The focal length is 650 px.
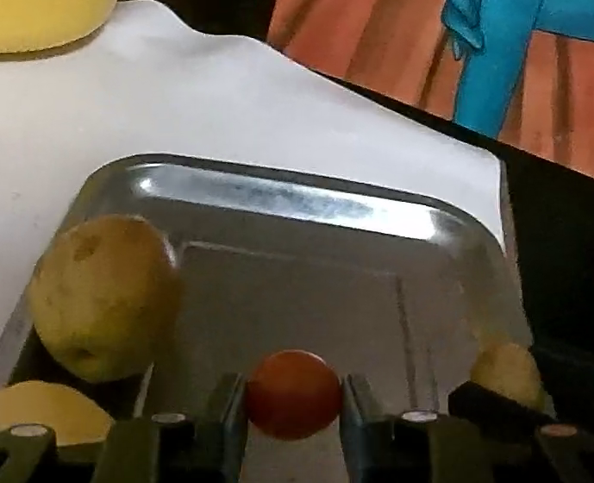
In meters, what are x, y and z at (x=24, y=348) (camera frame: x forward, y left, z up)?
(0.200, 0.092, -0.036)

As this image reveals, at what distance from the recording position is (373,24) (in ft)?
2.315

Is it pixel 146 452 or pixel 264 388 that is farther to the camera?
pixel 264 388

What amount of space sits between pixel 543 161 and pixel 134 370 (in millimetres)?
674

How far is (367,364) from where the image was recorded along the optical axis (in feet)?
0.823

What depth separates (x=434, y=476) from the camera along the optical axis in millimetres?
84

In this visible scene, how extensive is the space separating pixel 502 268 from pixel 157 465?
0.791 ft

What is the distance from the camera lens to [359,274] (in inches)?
11.60

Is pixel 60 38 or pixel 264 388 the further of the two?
pixel 60 38

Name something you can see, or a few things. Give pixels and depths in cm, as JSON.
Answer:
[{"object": "red tomato", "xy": [293, 393], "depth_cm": 13.5}, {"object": "metal tray", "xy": [289, 197], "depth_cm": 32.0}]

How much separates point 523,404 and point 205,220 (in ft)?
0.579

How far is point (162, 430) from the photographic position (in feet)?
0.323

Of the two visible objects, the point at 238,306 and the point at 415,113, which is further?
the point at 415,113

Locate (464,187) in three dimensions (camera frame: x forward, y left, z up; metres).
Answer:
(0.421, -0.113, 0.036)

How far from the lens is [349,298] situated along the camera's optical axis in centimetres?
28.1

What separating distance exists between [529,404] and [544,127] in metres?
0.618

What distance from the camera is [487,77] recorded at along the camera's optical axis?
709 millimetres

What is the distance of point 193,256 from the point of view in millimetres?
280
